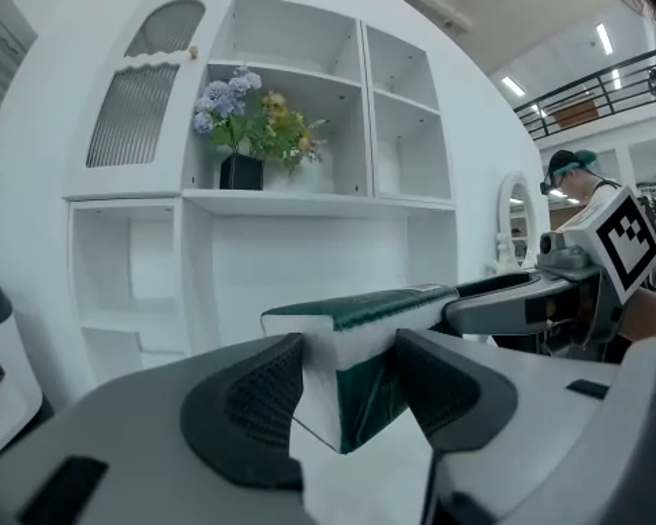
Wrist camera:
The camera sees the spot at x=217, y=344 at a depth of 564 mm.
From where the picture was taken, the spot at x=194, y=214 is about 410 mm away.
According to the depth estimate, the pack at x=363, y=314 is 93 mm from the camera.
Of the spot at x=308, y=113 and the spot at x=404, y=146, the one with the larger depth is the spot at x=404, y=146.
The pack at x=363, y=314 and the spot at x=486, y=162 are 1373 mm apart.
